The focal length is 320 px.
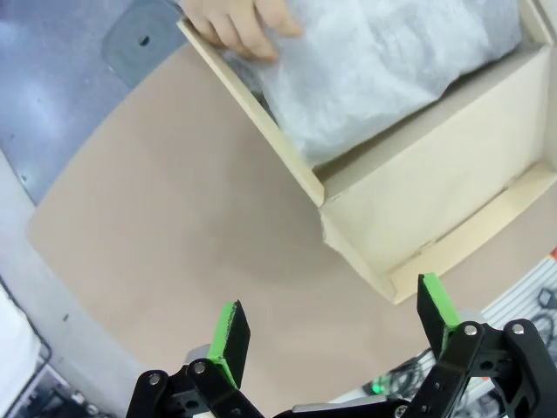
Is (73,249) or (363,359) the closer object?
(73,249)

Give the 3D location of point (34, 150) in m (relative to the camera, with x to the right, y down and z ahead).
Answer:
(-1.296, -0.317, 1.311)

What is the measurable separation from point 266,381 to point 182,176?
0.38 metres

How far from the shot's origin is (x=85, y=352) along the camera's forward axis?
1.68 metres

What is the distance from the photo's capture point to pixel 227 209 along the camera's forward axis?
1.346 feet

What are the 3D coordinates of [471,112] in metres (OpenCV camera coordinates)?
(0.184, -0.093, 0.253)

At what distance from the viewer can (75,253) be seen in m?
0.44

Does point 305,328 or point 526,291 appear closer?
point 305,328

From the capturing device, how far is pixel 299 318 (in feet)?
1.51

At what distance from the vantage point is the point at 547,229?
0.41 m

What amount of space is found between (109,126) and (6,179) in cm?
167.2

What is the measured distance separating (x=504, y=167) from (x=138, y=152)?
48.7 cm

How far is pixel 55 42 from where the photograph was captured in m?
1.15

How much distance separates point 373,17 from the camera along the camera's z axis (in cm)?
25.1

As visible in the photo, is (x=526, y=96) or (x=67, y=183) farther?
(x=67, y=183)

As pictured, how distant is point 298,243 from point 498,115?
0.968 feet

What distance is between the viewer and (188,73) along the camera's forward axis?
0.36 metres
